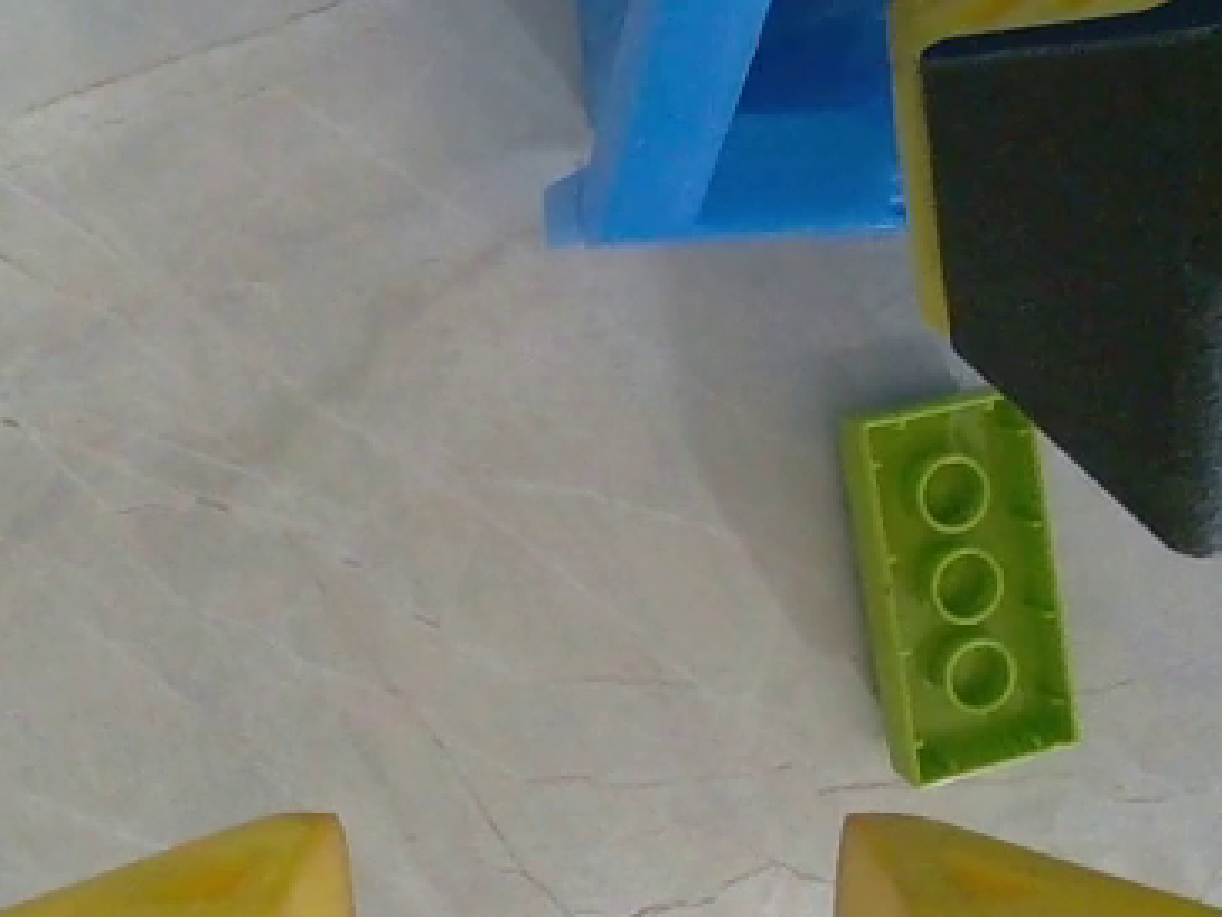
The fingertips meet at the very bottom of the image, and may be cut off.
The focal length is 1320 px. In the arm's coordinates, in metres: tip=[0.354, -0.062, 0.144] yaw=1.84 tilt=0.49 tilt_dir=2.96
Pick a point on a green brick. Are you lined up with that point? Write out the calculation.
Green brick: pixel (948, 498)
Going straight down, the gripper lands at: (411, 592)
Error right in the image ≈ 0.090 m
Error up in the image ≈ 0.014 m
Image right, in the arm's axes = (cos(yaw), sin(yaw)) = (cos(1.84), sin(1.84)) = (-0.266, 0.964)
Image up, in the arm's axes = (-sin(yaw), cos(yaw)) = (-0.964, -0.266)
Move = error right · image right + error up · image up = 0.090 · (-0.266, 0.964) + 0.014 · (-0.964, -0.266) = (-0.037, 0.083) m
Goal = tip + move = (0.354, -0.062) + (-0.037, 0.083) = (0.317, 0.021) m
Length of the move = √((-0.037)² + 0.083²) = 0.091 m
Lined up (within 0.02 m)? 0.091 ≥ 0.02, so no
